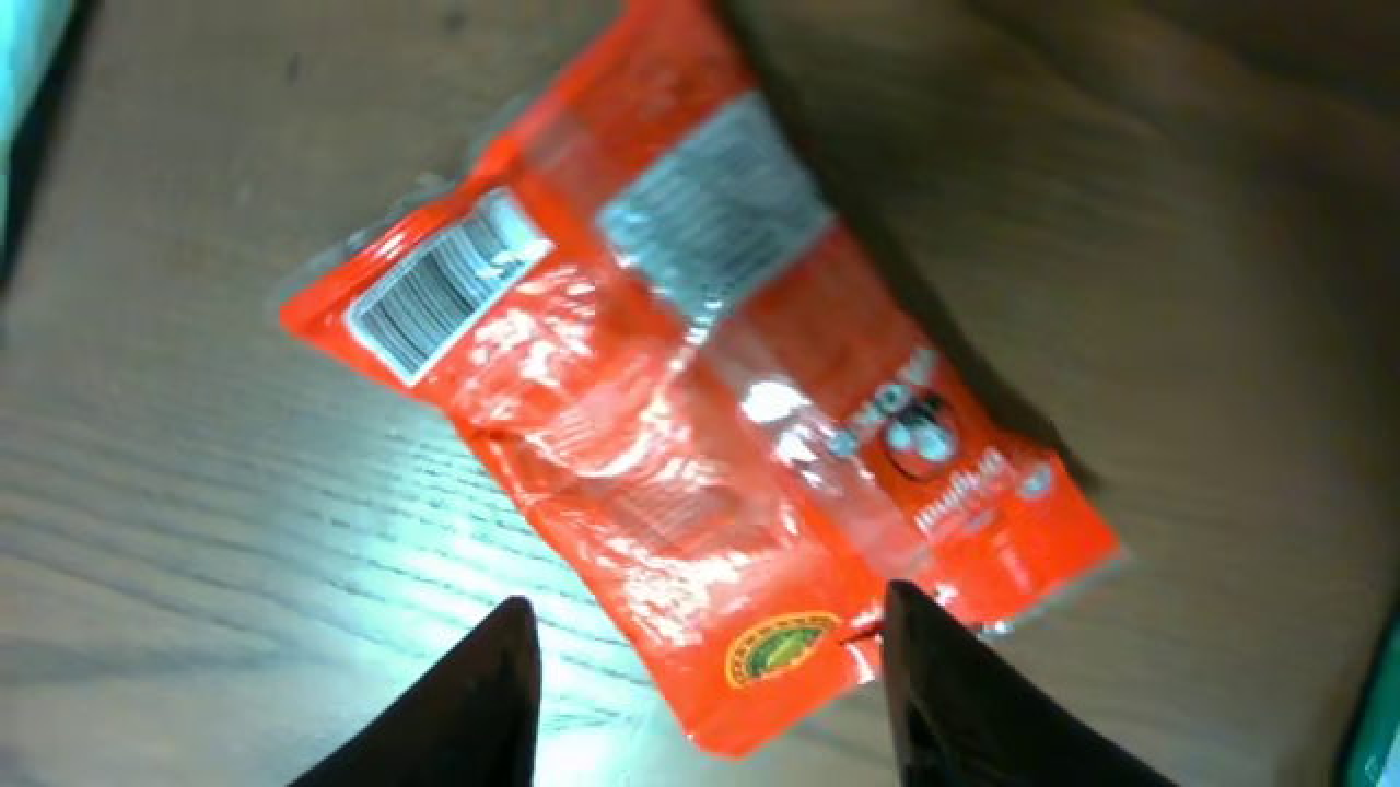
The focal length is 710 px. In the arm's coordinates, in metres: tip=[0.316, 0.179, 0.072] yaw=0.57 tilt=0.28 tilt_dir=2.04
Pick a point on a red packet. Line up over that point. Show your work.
Red packet: at (701, 416)
Where the gripper would land: (686, 512)
Gap right in the picture ≈ 0.003 m
Gap up in the picture ≈ 0.022 m
Picture right, in the arm's axes = (cos(yaw), sin(yaw)) = (cos(0.57), sin(0.57)) = (0.842, 0.540)
Picture up, in the arm's axes = (-sin(yaw), cos(yaw)) = (-0.540, 0.842)
Move = gap right × picture right + gap up × picture up = 0.003 × (0.842, 0.540) + 0.022 × (-0.540, 0.842) = (-0.009, 0.020) m
Goal = tip + move = (0.316, 0.179) + (-0.009, 0.020) = (0.307, 0.199) m
Length of the move = √((-0.009)² + 0.020²) = 0.022 m
Lined up before the move (within 0.02 m)? 0.022 ≥ 0.02, so no
